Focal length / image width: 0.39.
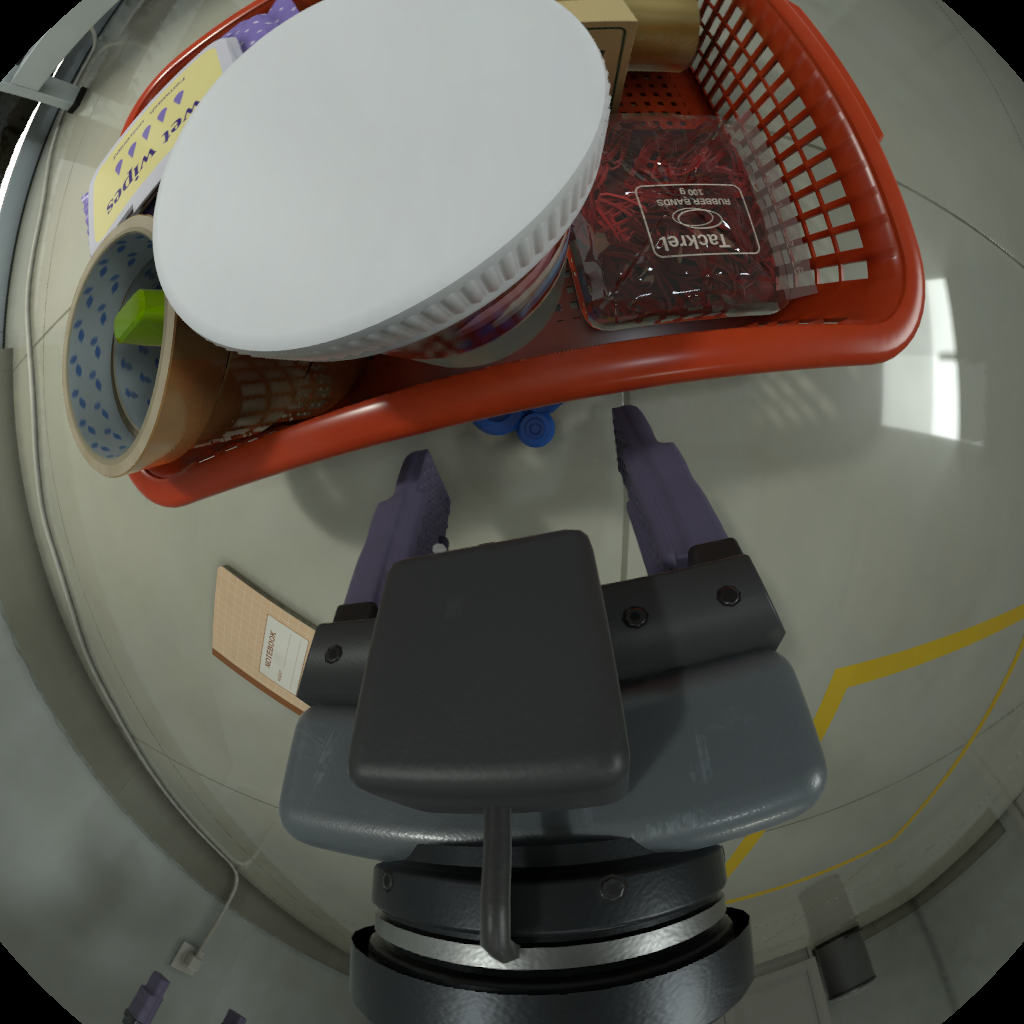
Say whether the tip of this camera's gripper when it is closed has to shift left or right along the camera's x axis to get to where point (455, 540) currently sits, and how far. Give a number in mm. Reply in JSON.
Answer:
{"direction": "left", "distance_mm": 35}

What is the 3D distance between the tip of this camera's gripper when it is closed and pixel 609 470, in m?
0.06

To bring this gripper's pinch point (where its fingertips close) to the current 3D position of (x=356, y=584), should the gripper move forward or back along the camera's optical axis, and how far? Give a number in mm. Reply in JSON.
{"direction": "back", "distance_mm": 52}

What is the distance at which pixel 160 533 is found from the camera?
0.787 feet

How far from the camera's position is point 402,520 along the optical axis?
0.12 meters

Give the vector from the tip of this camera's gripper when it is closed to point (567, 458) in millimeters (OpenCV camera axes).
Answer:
(22, -5, 38)

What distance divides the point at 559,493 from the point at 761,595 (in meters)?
0.14

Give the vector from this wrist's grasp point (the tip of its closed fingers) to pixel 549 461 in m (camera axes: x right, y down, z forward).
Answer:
(0.013, -0.003, 0.040)

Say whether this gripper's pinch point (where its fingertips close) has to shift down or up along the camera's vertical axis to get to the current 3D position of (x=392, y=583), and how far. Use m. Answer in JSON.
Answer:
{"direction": "down", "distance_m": 0.032}

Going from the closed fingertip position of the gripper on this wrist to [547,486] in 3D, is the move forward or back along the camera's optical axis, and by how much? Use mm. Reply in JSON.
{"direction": "forward", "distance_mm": 43}

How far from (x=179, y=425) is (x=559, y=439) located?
0.527 feet

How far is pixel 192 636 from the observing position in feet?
0.88

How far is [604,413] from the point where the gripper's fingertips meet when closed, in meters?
0.06

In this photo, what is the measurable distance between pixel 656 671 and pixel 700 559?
0.03m

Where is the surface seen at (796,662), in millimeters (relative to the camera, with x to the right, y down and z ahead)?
(196, 104, 216)

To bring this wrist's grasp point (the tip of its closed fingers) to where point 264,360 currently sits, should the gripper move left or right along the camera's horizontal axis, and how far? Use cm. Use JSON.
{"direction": "left", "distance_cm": 9.1}

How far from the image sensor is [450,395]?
0.10 metres

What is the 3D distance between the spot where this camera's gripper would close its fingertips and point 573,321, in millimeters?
74

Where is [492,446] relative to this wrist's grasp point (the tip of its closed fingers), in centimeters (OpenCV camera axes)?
(-1.5, -1.1, 4.0)

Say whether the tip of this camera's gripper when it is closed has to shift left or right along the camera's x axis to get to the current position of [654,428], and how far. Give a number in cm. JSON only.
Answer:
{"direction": "right", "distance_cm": 6.5}
